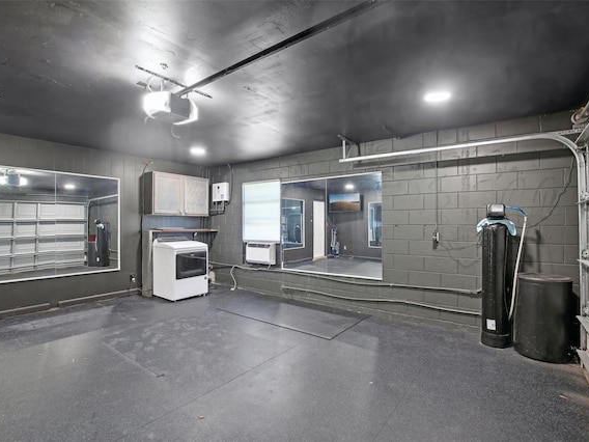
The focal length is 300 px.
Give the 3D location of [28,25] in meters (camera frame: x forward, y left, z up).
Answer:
(1.91, 1.74, 1.28)

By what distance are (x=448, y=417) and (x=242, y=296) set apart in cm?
415

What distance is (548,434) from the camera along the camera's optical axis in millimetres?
1999

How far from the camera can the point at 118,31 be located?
1.97 m

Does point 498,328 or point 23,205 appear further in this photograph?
point 23,205

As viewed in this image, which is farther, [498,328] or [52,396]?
[498,328]

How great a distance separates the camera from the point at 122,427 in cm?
197

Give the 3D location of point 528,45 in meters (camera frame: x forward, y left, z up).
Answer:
(2.16, -1.65, 1.24)

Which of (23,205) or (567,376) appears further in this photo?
(23,205)

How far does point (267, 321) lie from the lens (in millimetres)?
4234

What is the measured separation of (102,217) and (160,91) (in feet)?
12.2

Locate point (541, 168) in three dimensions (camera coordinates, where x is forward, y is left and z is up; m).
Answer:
(3.52, -2.84, 0.60)

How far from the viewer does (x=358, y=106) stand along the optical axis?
3322 millimetres

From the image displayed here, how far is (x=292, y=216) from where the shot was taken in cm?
613

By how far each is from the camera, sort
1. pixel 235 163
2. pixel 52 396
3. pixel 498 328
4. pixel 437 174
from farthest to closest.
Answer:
pixel 235 163 → pixel 437 174 → pixel 498 328 → pixel 52 396

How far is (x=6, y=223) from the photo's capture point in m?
4.36

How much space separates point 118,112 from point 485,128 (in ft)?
14.7

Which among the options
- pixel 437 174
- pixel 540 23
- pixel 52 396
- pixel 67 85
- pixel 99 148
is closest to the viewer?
pixel 540 23

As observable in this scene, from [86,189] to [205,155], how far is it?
7.05 feet

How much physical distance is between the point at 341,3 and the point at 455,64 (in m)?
1.22

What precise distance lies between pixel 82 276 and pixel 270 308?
129 inches

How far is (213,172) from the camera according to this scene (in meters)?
6.96

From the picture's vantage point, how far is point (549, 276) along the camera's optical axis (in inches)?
126
